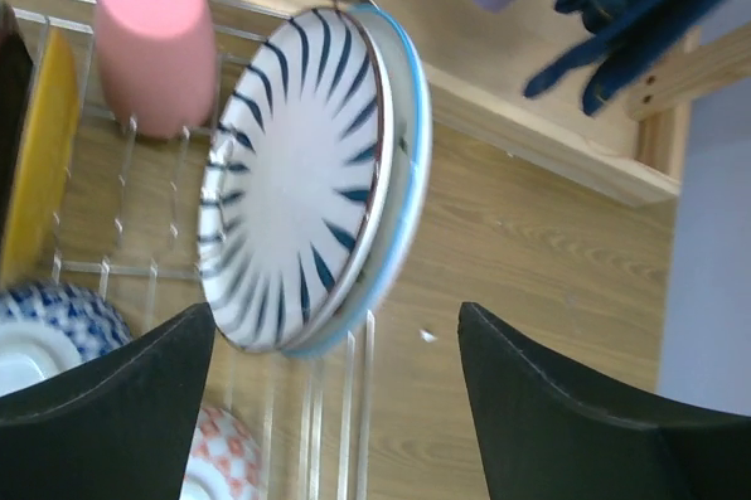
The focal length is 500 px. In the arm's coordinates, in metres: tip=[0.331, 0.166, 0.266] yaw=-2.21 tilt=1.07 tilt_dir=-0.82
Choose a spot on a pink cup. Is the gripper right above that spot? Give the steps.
Pink cup: at (156, 51)
Going straight down, the gripper lands at: (272, 323)
Gap right in the image ≈ -0.066 m
Gap up in the image ≈ 0.145 m
Image right, in the arm's axes = (cos(yaw), sin(yaw)) = (cos(-2.21), sin(-2.21)) = (-0.597, -0.803)
Image up, in the arm's axes = (-sin(yaw), cos(yaw)) = (0.803, -0.597)
Move = gap right * image right + gap up * image up = -0.066 * (-0.597, -0.803) + 0.145 * (0.803, -0.597) = (0.156, -0.034) m
Goal = tip + move = (0.331, 0.166) + (0.156, -0.034) = (0.487, 0.132) m
Length of the move = sqrt(0.156^2 + (-0.034)^2) = 0.160 m
Lined up (within 0.02 m)? 0.160 >= 0.02, so no
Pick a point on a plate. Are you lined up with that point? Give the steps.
Plate: at (296, 176)
Going straight down, the gripper lands at: (272, 323)
Gap right in the image ≈ 0.010 m
Gap up in the image ≈ 0.080 m
Image right, in the arm's axes = (cos(yaw), sin(yaw)) = (cos(-2.21), sin(-2.21)) = (-0.597, -0.803)
Image up, in the arm's axes = (-sin(yaw), cos(yaw)) = (0.803, -0.597)
Move = gap right * image right + gap up * image up = 0.010 * (-0.597, -0.803) + 0.080 * (0.803, -0.597) = (0.058, -0.056) m
Goal = tip + move = (0.331, 0.166) + (0.058, -0.056) = (0.389, 0.110) m
Length of the move = sqrt(0.058^2 + (-0.056)^2) = 0.081 m
Lined up (within 0.02 m)? 0.081 >= 0.02, so no
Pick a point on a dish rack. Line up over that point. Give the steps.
Dish rack: at (126, 221)
Going straight down, the gripper lands at: (272, 323)
Gap right in the image ≈ -0.089 m
Gap up in the image ≈ 0.078 m
Image right, in the arm's axes = (cos(yaw), sin(yaw)) = (cos(-2.21), sin(-2.21)) = (-0.597, -0.803)
Image up, in the arm's axes = (-sin(yaw), cos(yaw)) = (0.803, -0.597)
Move = gap right * image right + gap up * image up = -0.089 * (-0.597, -0.803) + 0.078 * (0.803, -0.597) = (0.116, 0.025) m
Goal = tip + move = (0.331, 0.166) + (0.116, 0.025) = (0.447, 0.191) m
Length of the move = sqrt(0.116^2 + 0.025^2) = 0.119 m
Lined up already (within 0.02 m)? 0.119 >= 0.02, so no
